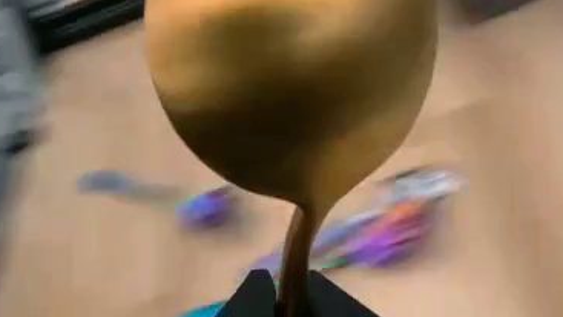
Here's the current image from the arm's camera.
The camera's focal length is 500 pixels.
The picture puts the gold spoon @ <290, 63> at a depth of 9 centimeters.
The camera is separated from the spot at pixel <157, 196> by 45 centimeters.
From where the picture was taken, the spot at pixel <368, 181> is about 39 centimeters away.
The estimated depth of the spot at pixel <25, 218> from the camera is 49 centimeters.
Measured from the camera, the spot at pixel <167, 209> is 44 centimeters away.
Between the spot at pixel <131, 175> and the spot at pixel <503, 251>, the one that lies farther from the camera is the spot at pixel <131, 175>.
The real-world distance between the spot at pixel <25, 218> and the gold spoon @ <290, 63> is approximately 49 centimeters.
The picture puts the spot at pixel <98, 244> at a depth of 44 centimeters.
